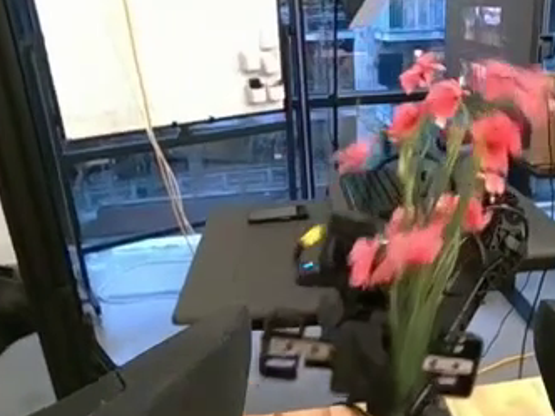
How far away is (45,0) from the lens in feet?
8.461

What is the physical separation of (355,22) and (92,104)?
56.85 inches

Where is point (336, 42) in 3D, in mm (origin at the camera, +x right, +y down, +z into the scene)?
(363, -981, 3245)

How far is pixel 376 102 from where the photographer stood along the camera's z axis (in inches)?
135.47

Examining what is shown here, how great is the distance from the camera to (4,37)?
46.4 cm

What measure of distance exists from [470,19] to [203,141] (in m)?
2.142

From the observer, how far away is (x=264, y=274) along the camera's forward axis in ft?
3.756

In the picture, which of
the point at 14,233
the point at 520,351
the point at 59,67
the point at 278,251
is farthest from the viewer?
the point at 59,67

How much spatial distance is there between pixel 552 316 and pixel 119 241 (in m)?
3.269

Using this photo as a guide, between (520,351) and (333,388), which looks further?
(520,351)

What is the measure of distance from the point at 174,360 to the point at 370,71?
3454 millimetres

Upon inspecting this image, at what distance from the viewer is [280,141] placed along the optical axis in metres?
3.453

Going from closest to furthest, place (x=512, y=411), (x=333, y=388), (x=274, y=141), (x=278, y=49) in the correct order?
(x=333, y=388) → (x=512, y=411) → (x=278, y=49) → (x=274, y=141)

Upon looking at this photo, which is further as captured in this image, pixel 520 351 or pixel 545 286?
pixel 545 286

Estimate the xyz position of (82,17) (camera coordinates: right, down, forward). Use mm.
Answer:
(-881, -873, 2657)

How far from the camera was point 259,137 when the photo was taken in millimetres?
3413

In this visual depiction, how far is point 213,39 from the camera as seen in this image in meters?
2.906

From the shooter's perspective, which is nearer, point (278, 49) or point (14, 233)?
point (14, 233)

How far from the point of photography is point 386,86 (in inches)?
133.93

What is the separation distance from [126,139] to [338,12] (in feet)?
4.593

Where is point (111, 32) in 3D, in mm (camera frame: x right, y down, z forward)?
(-773, -828, 2721)

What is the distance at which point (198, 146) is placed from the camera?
327.1cm

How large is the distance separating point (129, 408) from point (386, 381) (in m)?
0.338
